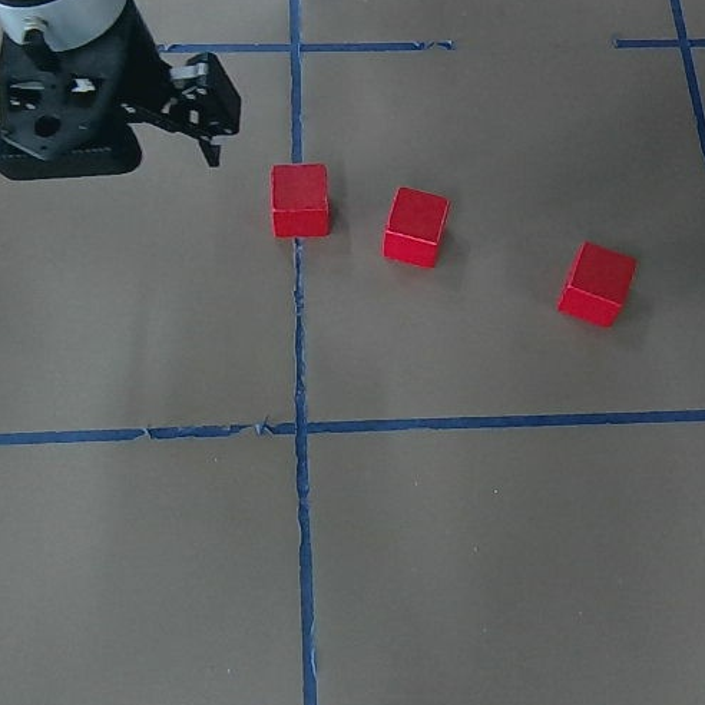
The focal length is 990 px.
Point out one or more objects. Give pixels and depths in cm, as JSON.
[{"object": "centre vertical blue tape", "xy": [308, 614], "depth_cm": 77.6}, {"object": "torn horizontal blue tape", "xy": [36, 437], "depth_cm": 82.0}, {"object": "wrinkled vertical blue tape", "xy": [694, 95], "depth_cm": 99.7}]
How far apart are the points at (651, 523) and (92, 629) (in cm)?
45.3
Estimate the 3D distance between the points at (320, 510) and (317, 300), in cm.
18.8
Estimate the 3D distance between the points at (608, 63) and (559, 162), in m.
0.134
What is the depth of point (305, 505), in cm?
81.2
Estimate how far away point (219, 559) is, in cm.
78.6
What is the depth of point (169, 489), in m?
0.809
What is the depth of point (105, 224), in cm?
90.6
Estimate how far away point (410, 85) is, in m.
0.981
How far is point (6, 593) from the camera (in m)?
0.775
